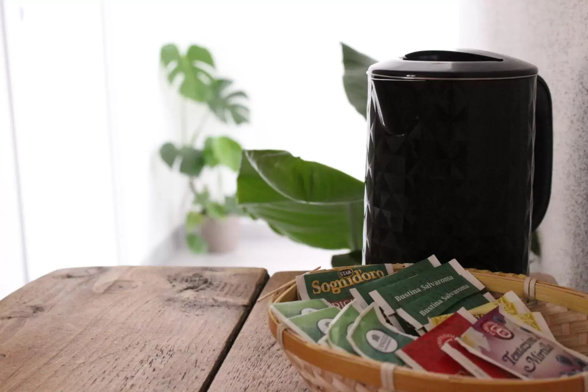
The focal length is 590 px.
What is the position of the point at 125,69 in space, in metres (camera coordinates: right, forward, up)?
(-0.77, 2.70, 0.57)

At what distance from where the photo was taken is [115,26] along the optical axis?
265 centimetres

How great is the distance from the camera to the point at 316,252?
3.17m

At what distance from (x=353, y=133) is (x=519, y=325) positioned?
266 cm

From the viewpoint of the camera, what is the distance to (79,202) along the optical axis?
2.20 meters

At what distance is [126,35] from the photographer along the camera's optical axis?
108 inches

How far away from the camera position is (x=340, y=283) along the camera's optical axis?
530mm

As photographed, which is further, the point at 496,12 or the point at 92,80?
the point at 92,80

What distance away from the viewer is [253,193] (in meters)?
0.86

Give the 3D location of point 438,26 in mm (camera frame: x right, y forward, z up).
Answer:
(703, 2879, 824)

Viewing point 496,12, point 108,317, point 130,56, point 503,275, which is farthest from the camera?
point 130,56

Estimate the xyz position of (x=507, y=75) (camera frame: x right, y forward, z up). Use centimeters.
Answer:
(19, 53, 11)

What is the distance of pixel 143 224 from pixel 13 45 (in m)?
1.16

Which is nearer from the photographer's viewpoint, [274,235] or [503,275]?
[503,275]

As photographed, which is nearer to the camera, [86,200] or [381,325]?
[381,325]

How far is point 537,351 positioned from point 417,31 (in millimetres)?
2699

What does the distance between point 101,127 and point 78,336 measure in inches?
78.8

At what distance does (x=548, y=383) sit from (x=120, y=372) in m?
0.35

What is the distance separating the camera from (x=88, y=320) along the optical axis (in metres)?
0.63

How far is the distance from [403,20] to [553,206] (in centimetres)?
219

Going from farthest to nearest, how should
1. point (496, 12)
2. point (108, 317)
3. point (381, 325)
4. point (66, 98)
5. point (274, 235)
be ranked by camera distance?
point (274, 235), point (66, 98), point (496, 12), point (108, 317), point (381, 325)

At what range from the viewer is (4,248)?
1715 mm

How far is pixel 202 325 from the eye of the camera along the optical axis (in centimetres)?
62
